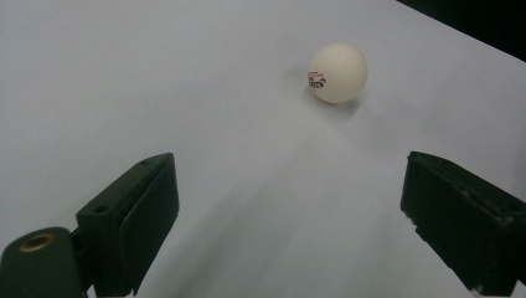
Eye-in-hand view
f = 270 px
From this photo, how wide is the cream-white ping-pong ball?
Side to side, the width of the cream-white ping-pong ball is about 3.8 centimetres.
